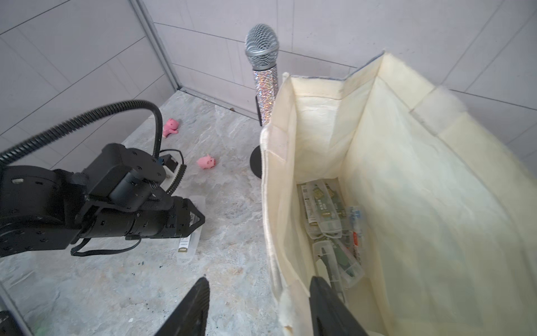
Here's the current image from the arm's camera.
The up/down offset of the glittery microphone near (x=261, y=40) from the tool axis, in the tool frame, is 13 centimeters up.
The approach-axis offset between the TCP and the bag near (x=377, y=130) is 22 centimeters.
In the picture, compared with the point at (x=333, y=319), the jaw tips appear higher.
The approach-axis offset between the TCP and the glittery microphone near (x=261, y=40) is 25 centimeters.
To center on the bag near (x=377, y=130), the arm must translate right.
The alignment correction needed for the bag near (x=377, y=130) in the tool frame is 17 centimeters right and 2 centimeters up.
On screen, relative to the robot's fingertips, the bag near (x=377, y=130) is higher.
